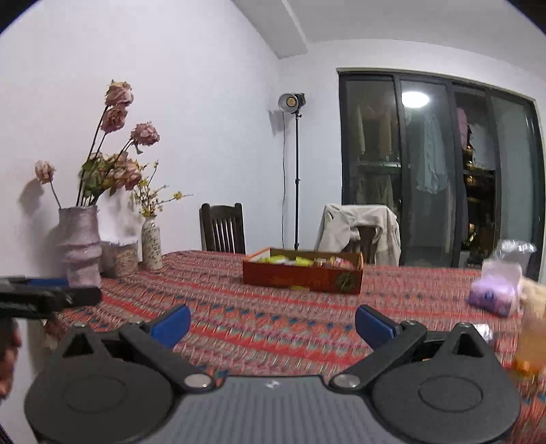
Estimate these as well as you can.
The spot at pixel (305, 298) has a depth from the camera of 0.59 m.
The z-distance from the camera to the spot at pixel (163, 123) is 0.95 m.
The distance from the camera to the spot at pixel (492, 238) comes out to 2.54 m.
The z-distance from the camera to the spot at pixel (355, 195) is 2.27 m.
Seen from the camera, the spot at pixel (70, 261) lies at a depth of 0.50 m.
Looking through the camera, the spot at pixel (454, 114) is about 1.70 m away.
From where the picture was taken, the spot at pixel (316, 348) is about 0.37 m away.
